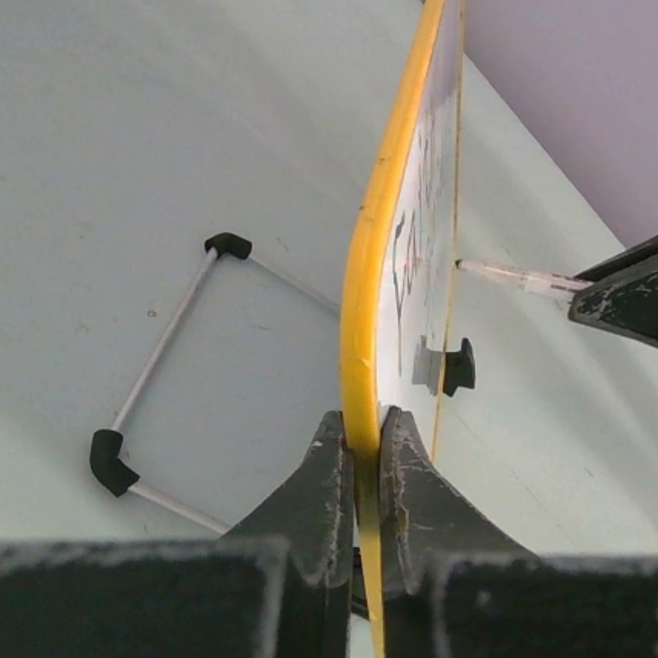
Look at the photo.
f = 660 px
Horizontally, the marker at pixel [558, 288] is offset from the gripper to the right.
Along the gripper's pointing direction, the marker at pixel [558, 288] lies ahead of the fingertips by 12.0 centimeters.
